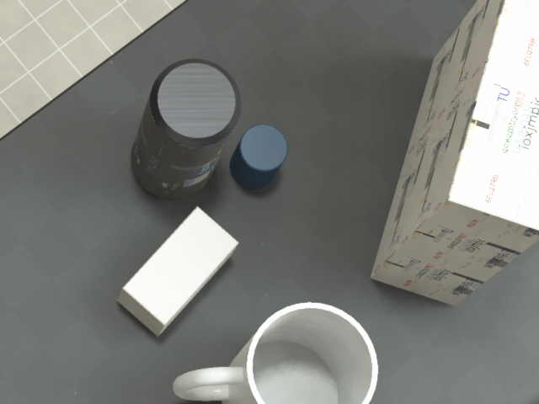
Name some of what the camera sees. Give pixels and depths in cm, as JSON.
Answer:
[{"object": "mug", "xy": [293, 363], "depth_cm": 128.2}, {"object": "can", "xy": [184, 128], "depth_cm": 117.2}]

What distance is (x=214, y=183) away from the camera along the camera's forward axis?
4.285ft

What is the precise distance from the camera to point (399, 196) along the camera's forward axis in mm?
1295

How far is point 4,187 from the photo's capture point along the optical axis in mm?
1284

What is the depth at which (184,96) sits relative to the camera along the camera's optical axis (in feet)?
3.859

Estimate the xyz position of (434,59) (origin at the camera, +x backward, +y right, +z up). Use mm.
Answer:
(-1346, 108, 94)

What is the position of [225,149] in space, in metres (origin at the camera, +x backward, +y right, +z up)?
(-1.312, -0.028, 0.034)

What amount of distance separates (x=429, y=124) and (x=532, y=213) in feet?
0.558

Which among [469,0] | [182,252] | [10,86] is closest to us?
[182,252]

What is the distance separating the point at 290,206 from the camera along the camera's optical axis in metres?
1.310

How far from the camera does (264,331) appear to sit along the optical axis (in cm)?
120.5

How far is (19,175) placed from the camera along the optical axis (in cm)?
128.8

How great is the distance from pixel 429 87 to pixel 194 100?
20.9 centimetres

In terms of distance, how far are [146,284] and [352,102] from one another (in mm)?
195

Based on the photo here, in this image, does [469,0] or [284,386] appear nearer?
[284,386]

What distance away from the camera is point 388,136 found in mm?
1331

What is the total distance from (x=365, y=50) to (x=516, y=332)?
20.9cm

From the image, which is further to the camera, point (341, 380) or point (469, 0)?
point (469, 0)
